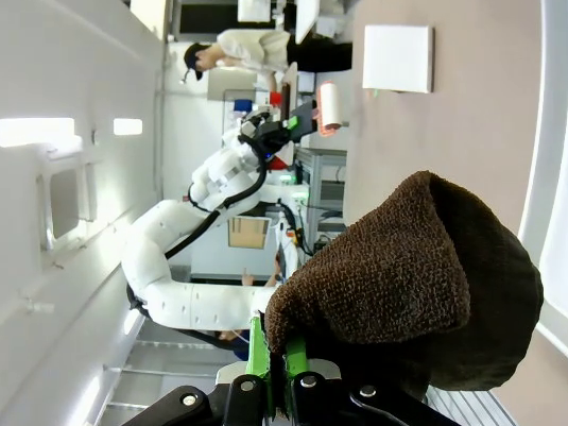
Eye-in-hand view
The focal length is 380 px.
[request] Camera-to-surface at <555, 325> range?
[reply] Roughly 0.26 m
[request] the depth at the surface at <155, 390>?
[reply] Roughly 3.59 m
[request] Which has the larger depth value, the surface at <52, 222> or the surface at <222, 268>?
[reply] The surface at <222, 268>
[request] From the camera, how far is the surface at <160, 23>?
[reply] Roughly 4.97 m
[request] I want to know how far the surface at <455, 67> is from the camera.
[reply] Roughly 0.48 m
